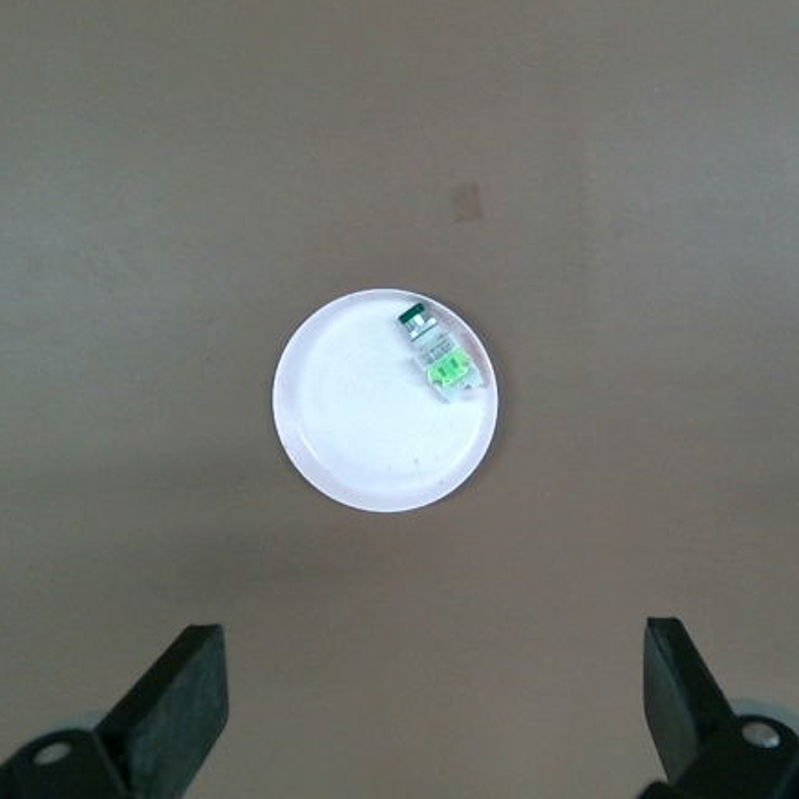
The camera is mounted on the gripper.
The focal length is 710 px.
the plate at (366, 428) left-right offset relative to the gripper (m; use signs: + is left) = 0.091
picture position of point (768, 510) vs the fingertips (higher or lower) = higher
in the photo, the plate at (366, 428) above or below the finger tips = above
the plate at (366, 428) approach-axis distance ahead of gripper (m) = 0.434
